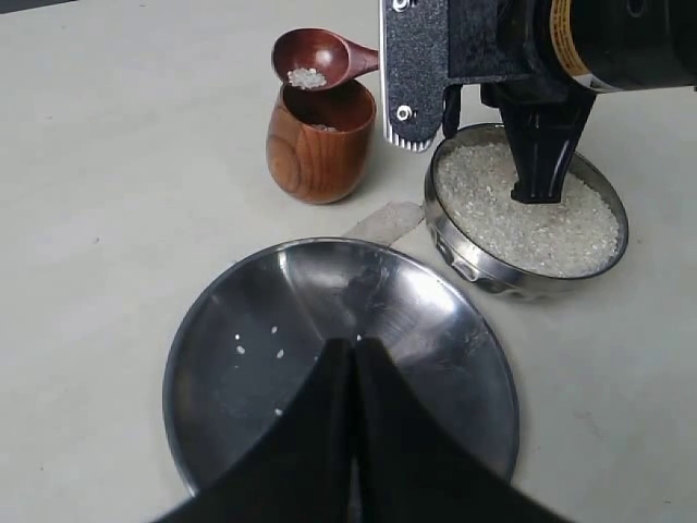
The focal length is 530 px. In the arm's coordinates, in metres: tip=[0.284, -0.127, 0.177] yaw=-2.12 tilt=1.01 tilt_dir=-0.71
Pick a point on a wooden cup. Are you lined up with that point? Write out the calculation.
Wooden cup: at (316, 162)
Going straight down, the gripper lands at: (255, 519)
Gap right in the picture ≈ 0.013 m
Gap up in the picture ≈ 0.203 m
Picture right, in the arm's axes = (cos(yaw), sin(yaw)) = (cos(-2.12), sin(-2.12)) = (-0.522, -0.853)
Picture up, in the arm's axes = (-sin(yaw), cos(yaw)) = (0.853, -0.522)
Move = gap right × picture right + gap up × picture up = 0.013 × (-0.522, -0.853) + 0.203 × (0.853, -0.522) = (0.166, -0.117) m
Goal = tip + move = (0.284, -0.127) + (0.166, -0.117) = (0.450, -0.244) m
Distance to move = √(0.166² + (-0.117)²) = 0.203 m
Lined up (within 0.02 m)? 0.203 ≥ 0.02, so no
